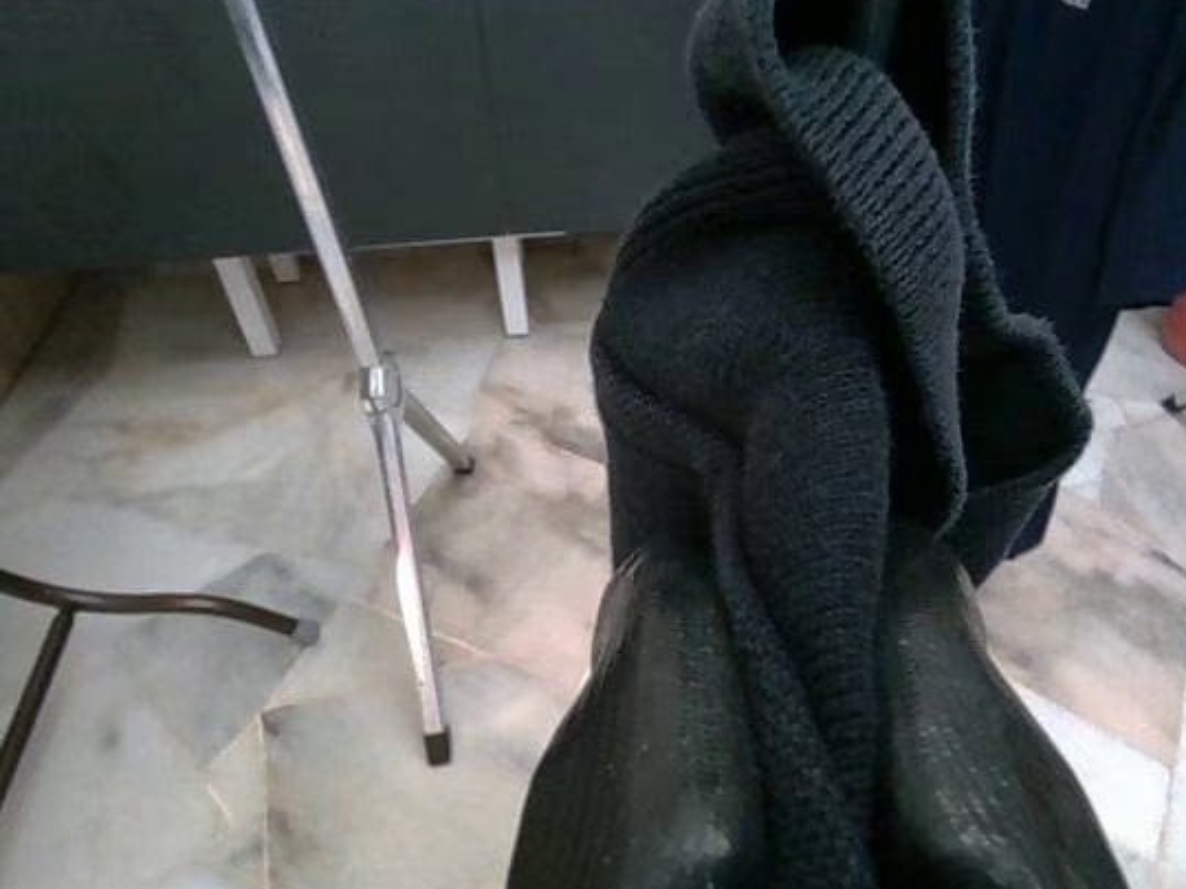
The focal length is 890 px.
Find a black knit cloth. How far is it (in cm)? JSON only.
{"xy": [819, 375], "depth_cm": 7.3}
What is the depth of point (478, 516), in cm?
112.3
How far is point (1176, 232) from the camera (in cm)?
67.2
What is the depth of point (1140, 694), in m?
0.96
